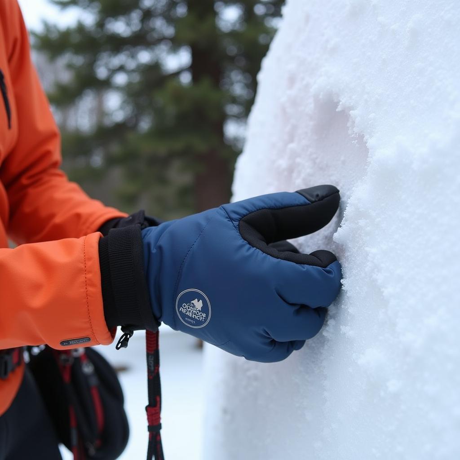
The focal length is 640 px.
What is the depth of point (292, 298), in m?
0.55
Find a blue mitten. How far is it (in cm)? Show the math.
Pixel: (245, 273)
Edges: (148, 290), (334, 257)
Span in the image = sqrt((334 - 148)**2 + (290 - 257)**2) = 189 px
Actual span ~ 16.8 cm
Depth = focal length * actual span / span in the image = 640 * 16.8 / 189 = 56.9 cm
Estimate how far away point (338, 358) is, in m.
0.56
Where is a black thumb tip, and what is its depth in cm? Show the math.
Pixel: (318, 192)
Edges: (298, 192), (338, 190)
Span in the image = sqrt((338 - 298)**2 + (192 - 190)**2) = 40 px
Actual span ~ 3.8 cm
Depth = focal length * actual span / span in the image = 640 * 3.8 / 40 = 60.8 cm
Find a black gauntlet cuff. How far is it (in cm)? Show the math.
Pixel: (126, 275)
Edges: (122, 218), (128, 328)
Span in the image = sqrt((128 - 122)**2 + (328 - 218)**2) = 110 px
Actual span ~ 9.9 cm
Depth = focal length * actual span / span in the image = 640 * 9.9 / 110 = 57.6 cm
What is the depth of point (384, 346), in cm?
49.7
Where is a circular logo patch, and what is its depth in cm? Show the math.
Pixel: (193, 308)
Edges: (184, 290), (202, 327)
Span in the image = sqrt((202 - 184)**2 + (327 - 290)**2) = 41 px
Actual span ~ 3.6 cm
Depth = focal length * actual span / span in the image = 640 * 3.6 / 41 = 56.2 cm
